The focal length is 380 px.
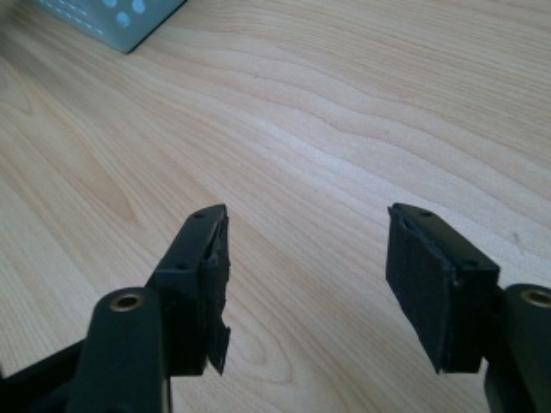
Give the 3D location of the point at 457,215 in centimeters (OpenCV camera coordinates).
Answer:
(8.0, 0.4, 16.5)

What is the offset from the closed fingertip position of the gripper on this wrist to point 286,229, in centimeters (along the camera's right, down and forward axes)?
(-0.4, 0.5, 6.9)

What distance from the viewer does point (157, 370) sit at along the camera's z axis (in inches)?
2.06

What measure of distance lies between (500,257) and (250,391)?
0.12 meters

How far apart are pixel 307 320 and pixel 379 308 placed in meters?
0.03

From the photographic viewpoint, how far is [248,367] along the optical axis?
0.16m

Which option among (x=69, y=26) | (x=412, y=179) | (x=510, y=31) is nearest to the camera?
(x=412, y=179)

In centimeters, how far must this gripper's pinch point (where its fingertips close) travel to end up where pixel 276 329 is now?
6.8

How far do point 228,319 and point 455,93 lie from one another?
16.0 cm

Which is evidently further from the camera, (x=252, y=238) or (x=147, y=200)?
(x=147, y=200)

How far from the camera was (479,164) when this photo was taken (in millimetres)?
173

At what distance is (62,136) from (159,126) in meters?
0.07

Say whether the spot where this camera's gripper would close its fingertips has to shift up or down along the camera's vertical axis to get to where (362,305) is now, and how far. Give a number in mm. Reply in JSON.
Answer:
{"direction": "down", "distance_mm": 35}

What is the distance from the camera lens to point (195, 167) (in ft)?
0.69

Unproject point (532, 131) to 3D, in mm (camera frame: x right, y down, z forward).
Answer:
(120, -35, 174)

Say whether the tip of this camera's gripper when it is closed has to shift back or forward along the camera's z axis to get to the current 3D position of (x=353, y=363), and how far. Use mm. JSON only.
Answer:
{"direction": "forward", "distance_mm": 36}

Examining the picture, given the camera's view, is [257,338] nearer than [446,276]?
No

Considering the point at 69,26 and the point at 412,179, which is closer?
the point at 412,179

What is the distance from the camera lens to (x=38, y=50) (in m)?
0.31

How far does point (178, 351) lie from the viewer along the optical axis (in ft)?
0.24

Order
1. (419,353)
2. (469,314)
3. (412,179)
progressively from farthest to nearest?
(412,179), (419,353), (469,314)

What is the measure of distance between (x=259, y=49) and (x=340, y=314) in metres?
0.17

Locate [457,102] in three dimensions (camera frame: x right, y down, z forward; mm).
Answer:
(93, -53, 190)

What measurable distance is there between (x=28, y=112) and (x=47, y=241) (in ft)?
0.39

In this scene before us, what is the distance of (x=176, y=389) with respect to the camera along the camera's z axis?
0.523 feet

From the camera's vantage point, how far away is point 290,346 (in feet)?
0.51

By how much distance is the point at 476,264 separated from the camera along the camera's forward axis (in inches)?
2.73
